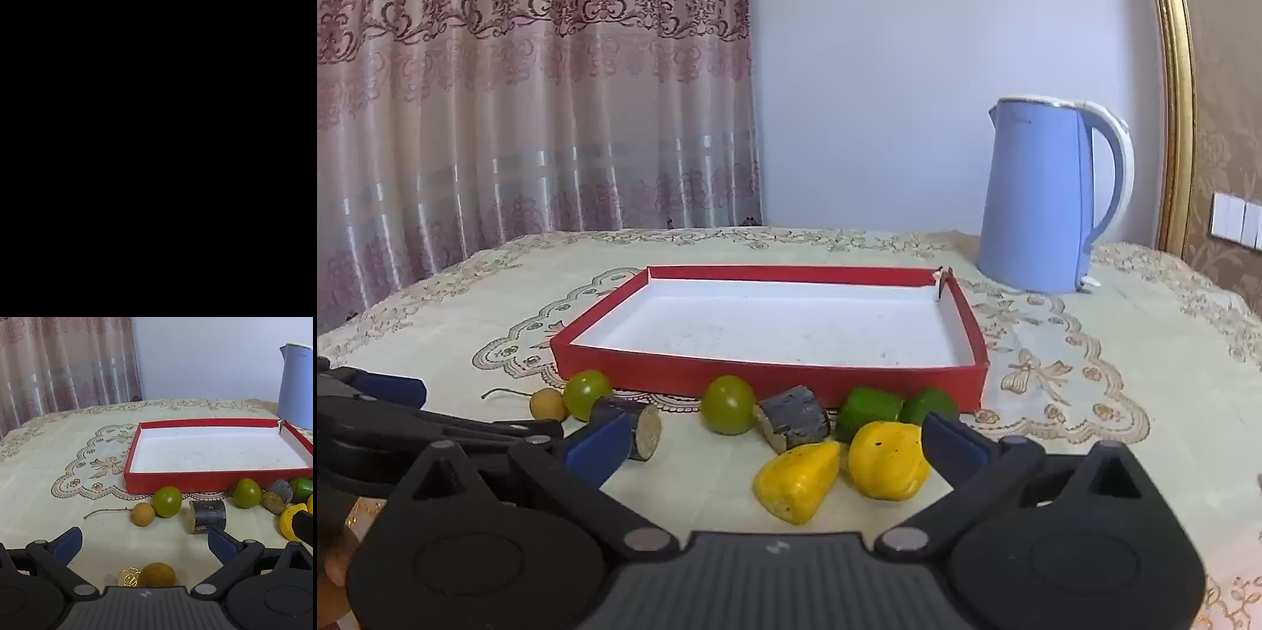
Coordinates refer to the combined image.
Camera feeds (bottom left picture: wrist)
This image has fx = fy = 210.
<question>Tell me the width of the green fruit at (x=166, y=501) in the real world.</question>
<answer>I'd estimate 1.4 inches.</answer>
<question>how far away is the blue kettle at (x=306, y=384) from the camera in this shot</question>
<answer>It's about 14.5 inches away.</answer>
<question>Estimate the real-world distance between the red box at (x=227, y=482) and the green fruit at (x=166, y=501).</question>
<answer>About 3.4 inches, straight-line.</answer>
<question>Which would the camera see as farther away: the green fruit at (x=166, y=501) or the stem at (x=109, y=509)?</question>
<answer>The stem sits farther back.</answer>
